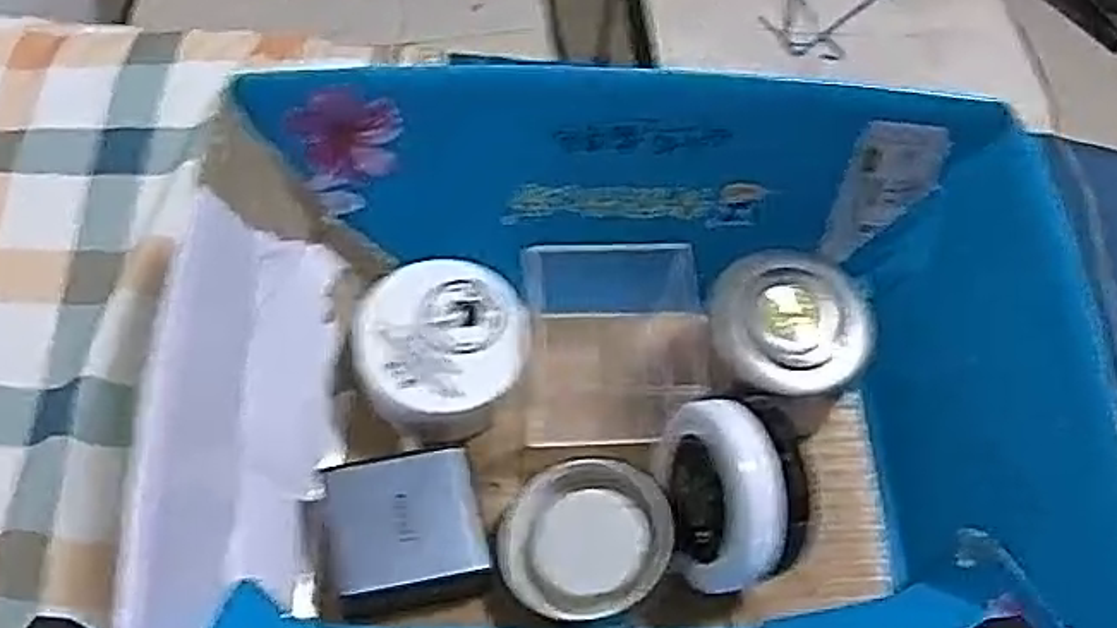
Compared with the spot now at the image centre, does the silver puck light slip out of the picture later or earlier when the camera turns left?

earlier

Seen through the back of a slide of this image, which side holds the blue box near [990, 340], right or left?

left

